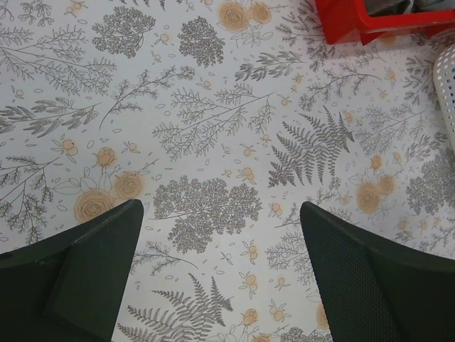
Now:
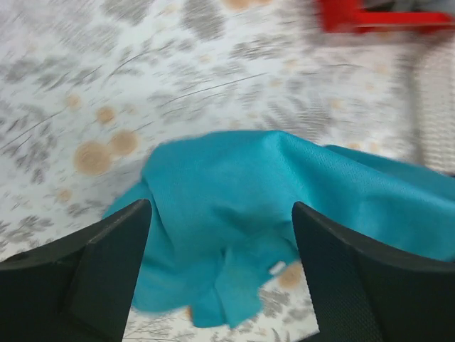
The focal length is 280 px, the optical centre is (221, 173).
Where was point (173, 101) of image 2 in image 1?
[179, 134]
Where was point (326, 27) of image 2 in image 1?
[329, 39]
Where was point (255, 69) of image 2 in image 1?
[263, 89]
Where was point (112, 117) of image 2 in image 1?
[114, 158]
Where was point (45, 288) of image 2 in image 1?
on the gripper
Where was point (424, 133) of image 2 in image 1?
[449, 136]
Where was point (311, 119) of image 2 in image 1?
[328, 135]
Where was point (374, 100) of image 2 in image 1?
[390, 108]
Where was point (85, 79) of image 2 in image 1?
[81, 120]
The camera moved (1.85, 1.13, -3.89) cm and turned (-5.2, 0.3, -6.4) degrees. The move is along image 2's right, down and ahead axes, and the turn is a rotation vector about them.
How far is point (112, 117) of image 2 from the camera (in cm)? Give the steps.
Same point in image 1: (114, 158)
Lens distortion: small
With the camera's turn undone = (114, 158) rotated by (5.2, -0.3, 6.4) degrees = (115, 120)
Parallax in x = 115 - 112 = 3 px, too small to triangulate
Depth ~ 33.6 cm
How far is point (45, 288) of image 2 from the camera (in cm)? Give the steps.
Same point in image 1: it moves with the camera, so can't triangulate
Depth ~ 6.4 cm
